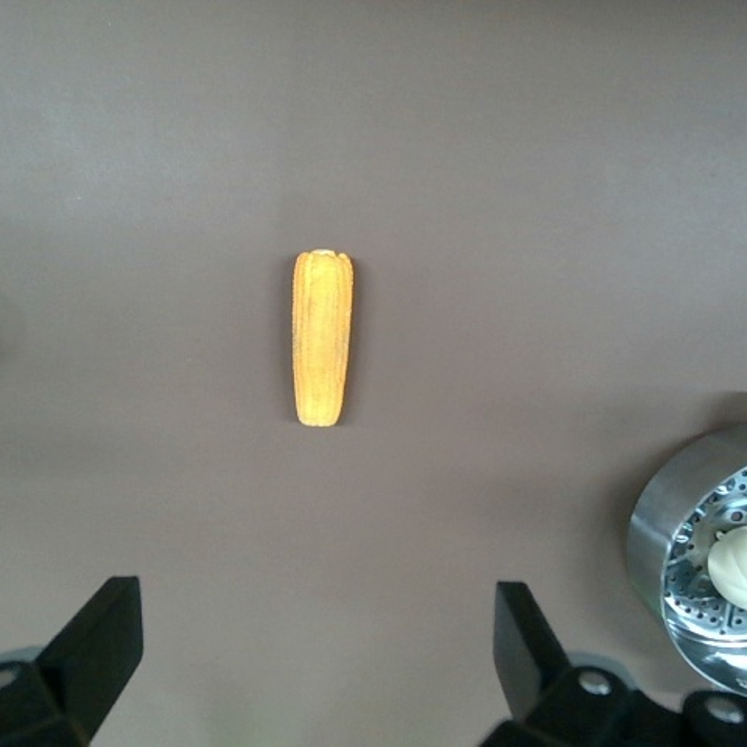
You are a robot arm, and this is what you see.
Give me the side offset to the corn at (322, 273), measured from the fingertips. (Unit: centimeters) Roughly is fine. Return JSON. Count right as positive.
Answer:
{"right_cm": -2}
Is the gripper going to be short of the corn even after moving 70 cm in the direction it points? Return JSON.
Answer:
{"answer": false}
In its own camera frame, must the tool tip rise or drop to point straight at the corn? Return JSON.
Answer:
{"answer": "up"}
